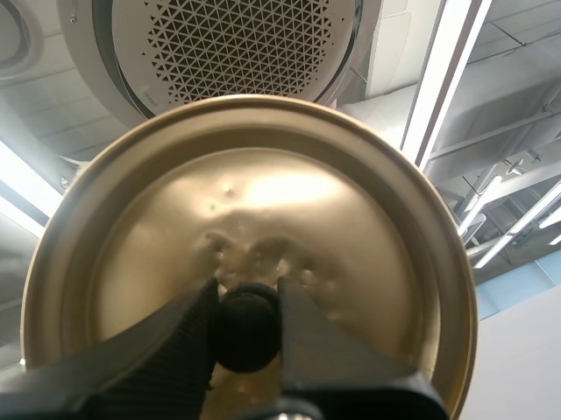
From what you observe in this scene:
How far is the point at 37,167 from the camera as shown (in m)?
1.365

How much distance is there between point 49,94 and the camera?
7.088 ft

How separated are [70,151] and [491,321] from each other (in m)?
2.831

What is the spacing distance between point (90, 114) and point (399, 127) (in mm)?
2251

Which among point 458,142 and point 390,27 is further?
point 458,142

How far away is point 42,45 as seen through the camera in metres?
1.114

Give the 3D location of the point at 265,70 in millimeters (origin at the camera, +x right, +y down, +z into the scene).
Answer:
(-79, -507, 1241)

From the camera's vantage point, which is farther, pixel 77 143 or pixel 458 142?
pixel 458 142

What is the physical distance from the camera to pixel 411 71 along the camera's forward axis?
8.739ft

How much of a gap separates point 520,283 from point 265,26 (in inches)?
252.06

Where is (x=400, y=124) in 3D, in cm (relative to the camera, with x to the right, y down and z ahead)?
(88.0, -65.6, 264.3)

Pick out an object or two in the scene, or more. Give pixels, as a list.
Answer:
- gold lid [351, 227]

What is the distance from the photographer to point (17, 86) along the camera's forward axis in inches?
80.85

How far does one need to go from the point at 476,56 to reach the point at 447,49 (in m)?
1.587

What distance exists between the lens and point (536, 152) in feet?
11.809

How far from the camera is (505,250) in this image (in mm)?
6076

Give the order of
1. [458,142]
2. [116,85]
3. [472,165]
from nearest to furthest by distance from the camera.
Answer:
[116,85], [458,142], [472,165]

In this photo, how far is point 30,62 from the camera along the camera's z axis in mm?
1121
